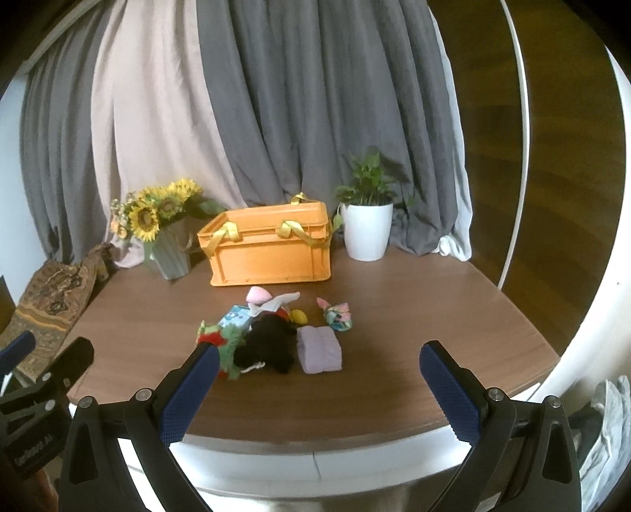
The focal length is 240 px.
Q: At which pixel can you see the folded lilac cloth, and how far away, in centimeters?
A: (318, 350), 33.1 centimetres
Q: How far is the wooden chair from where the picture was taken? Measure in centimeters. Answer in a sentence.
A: I don't see a wooden chair.
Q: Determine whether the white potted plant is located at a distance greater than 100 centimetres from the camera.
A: no
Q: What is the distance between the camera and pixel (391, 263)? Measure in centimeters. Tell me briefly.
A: Looks like 62.3 centimetres.
